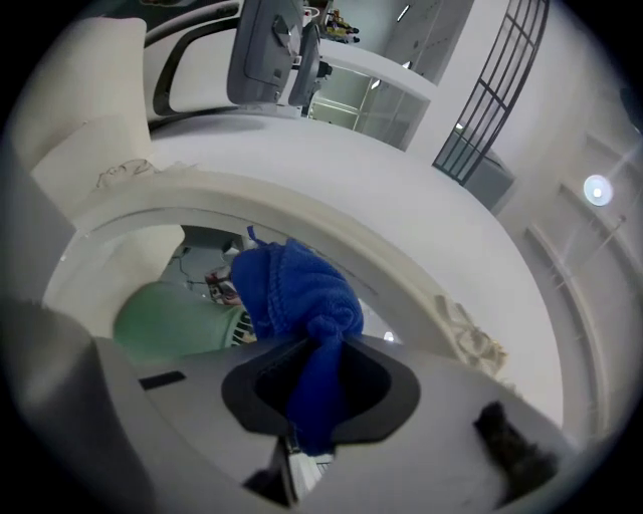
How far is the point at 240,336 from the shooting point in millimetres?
462

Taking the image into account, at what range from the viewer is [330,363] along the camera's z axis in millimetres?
84

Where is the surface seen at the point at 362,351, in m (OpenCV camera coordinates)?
(0.022, 0.053, 0.075)

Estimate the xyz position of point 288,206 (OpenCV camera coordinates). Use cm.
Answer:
(-3.7, -5.4, 15.8)

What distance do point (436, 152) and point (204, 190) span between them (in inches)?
102.08

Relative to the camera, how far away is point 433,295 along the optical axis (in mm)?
131

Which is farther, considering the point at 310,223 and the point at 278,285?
the point at 310,223

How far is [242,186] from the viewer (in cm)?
16.0

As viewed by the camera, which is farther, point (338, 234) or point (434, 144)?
point (434, 144)

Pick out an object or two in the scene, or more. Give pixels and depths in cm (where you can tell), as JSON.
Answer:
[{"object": "cloth", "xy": [296, 296], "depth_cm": 10.6}, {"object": "glass", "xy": [173, 319]}]

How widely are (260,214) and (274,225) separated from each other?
0.02 metres

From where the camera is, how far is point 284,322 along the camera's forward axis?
0.333 ft

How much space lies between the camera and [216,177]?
0.529 ft

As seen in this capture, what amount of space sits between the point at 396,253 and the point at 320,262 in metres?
0.09

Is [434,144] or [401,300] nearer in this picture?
[401,300]

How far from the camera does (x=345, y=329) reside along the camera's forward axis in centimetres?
9.8

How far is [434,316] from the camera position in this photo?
0.12 meters
